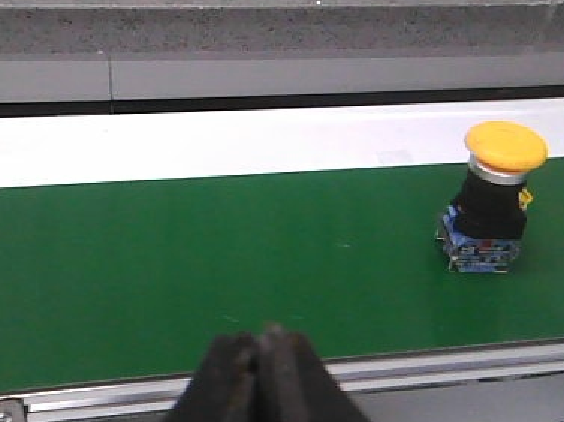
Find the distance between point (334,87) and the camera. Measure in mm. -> It's roughly 652 mm from the lens.
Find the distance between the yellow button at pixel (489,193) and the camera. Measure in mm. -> It's roughly 367 mm from the lens.
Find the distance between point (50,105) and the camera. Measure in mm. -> It's roughly 609 mm from the lens.
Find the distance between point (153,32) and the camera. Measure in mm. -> It's roughly 576 mm from the lens.
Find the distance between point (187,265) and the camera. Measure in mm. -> It's roughly 376 mm from the lens.
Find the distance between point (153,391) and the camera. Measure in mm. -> It's roughly 317 mm from the lens.
